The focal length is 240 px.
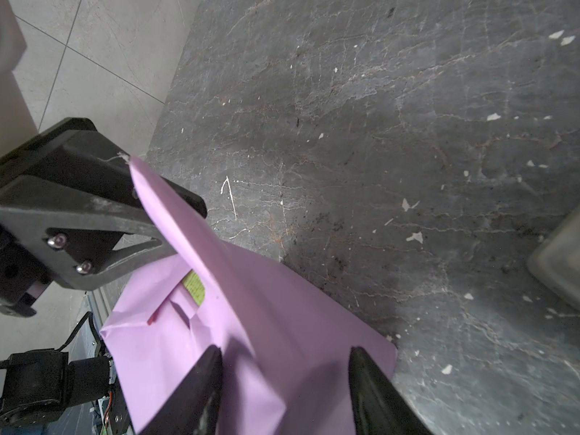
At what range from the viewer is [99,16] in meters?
0.507

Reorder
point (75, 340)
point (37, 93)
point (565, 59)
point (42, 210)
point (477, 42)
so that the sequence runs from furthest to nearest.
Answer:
point (75, 340)
point (37, 93)
point (477, 42)
point (565, 59)
point (42, 210)

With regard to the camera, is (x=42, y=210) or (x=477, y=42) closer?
(x=42, y=210)

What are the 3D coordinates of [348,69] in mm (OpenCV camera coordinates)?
(59, -142, 250)

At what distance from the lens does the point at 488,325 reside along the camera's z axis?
0.147 metres

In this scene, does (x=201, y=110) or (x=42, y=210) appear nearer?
(x=42, y=210)

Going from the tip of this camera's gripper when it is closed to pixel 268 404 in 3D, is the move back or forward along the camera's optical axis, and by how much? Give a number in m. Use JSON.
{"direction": "back", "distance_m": 0.019}

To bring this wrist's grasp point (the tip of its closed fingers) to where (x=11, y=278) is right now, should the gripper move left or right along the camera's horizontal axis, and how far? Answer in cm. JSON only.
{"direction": "left", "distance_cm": 14.4}

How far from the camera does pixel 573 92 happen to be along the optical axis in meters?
0.145

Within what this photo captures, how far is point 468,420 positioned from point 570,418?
0.145ft

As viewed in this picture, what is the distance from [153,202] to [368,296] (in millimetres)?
167

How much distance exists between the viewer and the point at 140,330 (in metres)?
0.127

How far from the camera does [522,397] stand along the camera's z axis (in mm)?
133

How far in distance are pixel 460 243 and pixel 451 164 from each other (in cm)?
5.4

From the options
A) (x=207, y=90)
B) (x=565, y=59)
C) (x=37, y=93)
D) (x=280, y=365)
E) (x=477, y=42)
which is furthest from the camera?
(x=37, y=93)

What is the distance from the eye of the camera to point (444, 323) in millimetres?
160

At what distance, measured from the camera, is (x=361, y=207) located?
211 mm

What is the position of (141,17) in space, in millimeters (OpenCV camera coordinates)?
(-339, -429, 554)

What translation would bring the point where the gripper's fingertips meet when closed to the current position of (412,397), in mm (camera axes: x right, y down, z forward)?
(84, 61, 68)

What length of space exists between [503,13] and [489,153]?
9.7 centimetres

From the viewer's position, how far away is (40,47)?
0.463m

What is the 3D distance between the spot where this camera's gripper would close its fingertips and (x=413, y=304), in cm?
11.9

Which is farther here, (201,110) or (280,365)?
(201,110)

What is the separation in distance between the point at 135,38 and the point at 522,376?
2.606 ft

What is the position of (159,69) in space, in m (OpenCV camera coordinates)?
(-0.327, -0.346, 0.606)

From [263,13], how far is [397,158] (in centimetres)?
32.5

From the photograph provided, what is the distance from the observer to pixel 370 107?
0.225 metres
